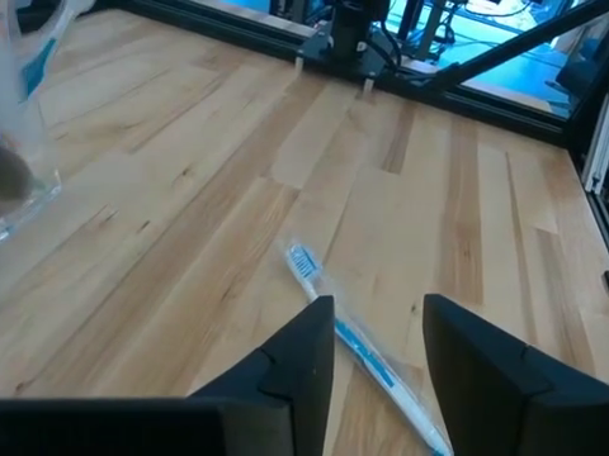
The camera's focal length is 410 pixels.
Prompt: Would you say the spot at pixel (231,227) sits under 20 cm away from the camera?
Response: Nope.

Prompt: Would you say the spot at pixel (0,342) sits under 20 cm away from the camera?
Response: Nope.

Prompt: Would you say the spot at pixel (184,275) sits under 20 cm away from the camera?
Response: Nope.

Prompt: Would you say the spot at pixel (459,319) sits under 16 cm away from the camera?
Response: Yep.

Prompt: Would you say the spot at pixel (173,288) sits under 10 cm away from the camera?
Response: Nope.

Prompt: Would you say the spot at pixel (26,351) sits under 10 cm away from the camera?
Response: Nope.

